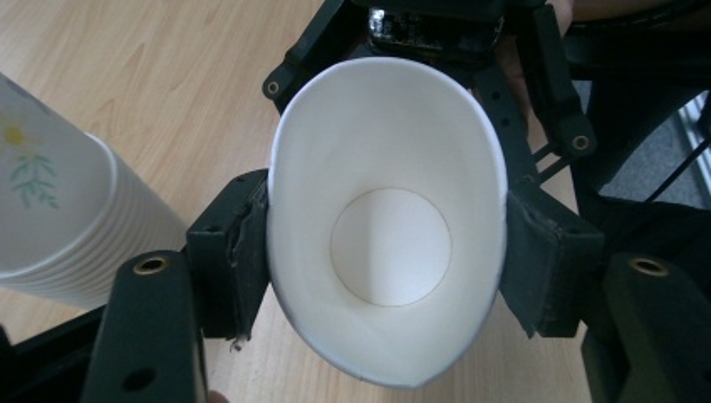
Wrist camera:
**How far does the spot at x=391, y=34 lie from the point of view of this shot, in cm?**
15.2 cm.

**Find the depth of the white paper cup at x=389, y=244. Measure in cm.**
14.1 cm.

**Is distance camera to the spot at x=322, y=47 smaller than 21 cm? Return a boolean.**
True

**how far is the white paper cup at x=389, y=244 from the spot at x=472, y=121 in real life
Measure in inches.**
2.3 in.

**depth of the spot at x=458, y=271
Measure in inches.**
4.6 in.

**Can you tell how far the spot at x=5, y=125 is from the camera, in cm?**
11.9 cm.

